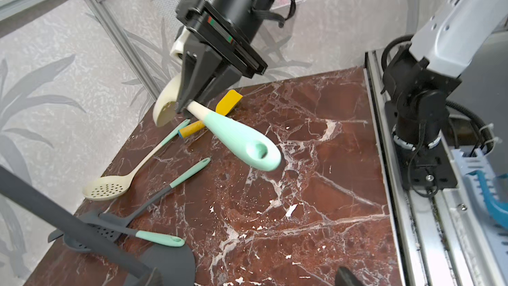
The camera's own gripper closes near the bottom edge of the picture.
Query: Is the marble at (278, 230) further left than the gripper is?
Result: No
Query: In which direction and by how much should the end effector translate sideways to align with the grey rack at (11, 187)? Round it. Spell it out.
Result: Twenty-three centimetres to the left
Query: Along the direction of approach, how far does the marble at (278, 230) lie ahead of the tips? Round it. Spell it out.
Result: Twenty-three centimetres
